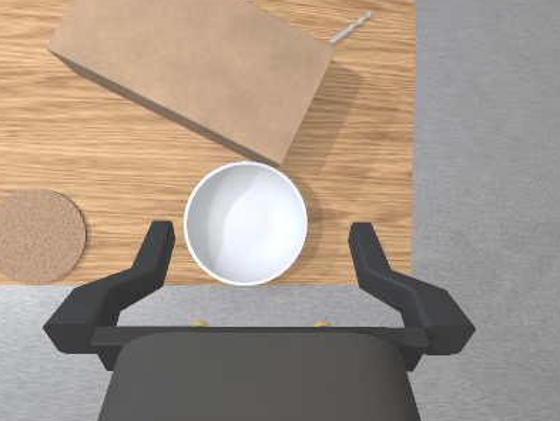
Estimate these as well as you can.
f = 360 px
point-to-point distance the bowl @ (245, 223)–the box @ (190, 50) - 17.0 cm
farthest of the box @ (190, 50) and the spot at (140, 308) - the spot at (140, 308)
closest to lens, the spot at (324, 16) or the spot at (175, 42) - the spot at (175, 42)
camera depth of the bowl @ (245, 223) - 37.0 cm
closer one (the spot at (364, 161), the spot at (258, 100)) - the spot at (258, 100)
